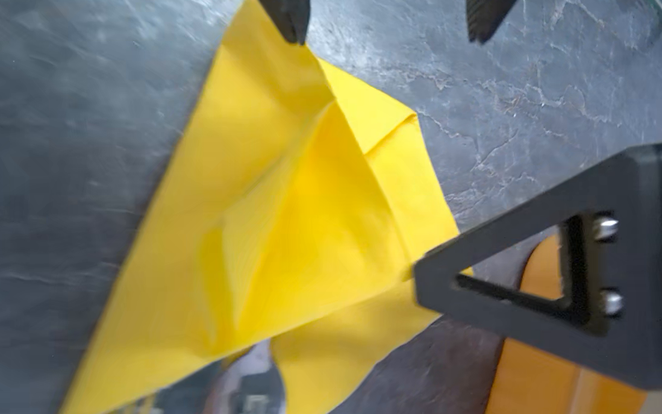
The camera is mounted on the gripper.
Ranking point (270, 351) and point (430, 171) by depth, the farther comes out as point (430, 171).
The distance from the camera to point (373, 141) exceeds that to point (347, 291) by 3in.
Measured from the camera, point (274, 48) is 7in away.
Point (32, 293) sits 6in from the camera.
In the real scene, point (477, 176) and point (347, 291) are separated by 6in, point to point.
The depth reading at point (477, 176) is 10in.
